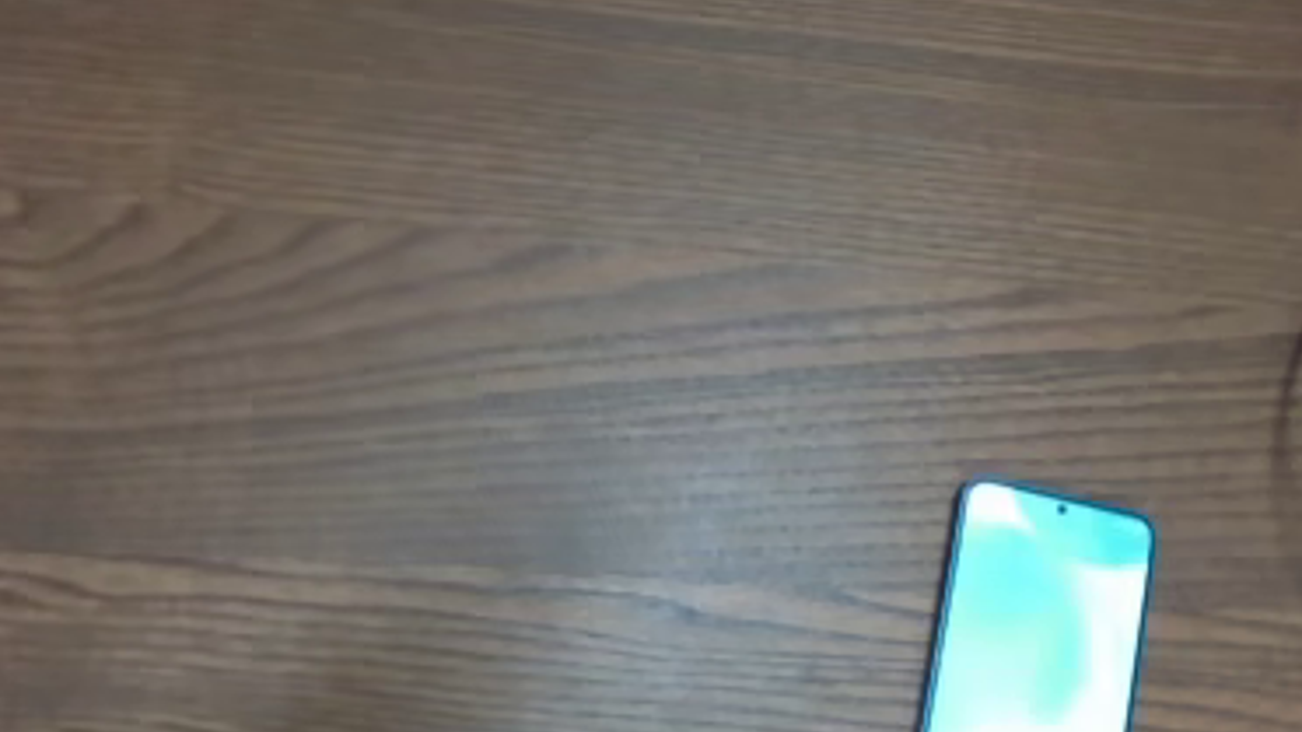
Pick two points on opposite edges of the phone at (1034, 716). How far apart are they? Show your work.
Physical size ≈ 7.6 cm
Edge pixels: (924, 700), (1129, 730)
Size in pixels = √((1129 − 924)² + (730 − 700)²) = 207 px
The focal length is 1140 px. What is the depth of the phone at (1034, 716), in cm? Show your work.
Depth = focal length × physical size ÷ size in pixels = 1140 × 7.6 ÷ 207 = 41.9 cm
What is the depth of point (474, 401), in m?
0.396
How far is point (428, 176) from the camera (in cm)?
40.5
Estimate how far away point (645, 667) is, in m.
0.391
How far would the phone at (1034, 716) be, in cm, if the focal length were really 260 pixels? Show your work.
Depth = focal length × physical size ÷ size in pixels = 260 × 7.6 ÷ 207 = 9.5 cm
